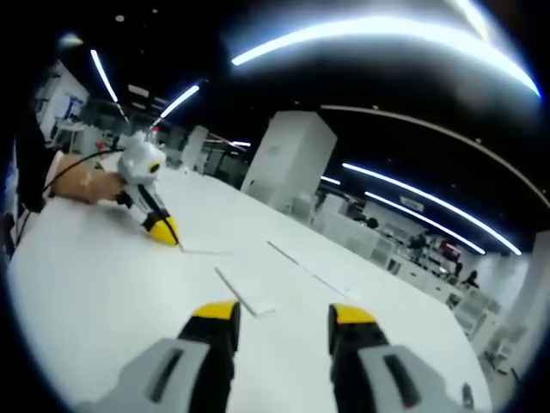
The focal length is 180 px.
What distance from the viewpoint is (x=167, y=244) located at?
0.261m

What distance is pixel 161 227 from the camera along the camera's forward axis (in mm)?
257

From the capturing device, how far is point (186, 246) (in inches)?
11.27

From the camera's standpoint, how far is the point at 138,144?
21.7 centimetres

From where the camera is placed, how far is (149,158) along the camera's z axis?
234 millimetres

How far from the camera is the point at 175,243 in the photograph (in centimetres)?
27.4

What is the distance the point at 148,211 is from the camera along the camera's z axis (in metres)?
0.255

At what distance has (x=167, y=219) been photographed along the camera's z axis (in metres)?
0.272
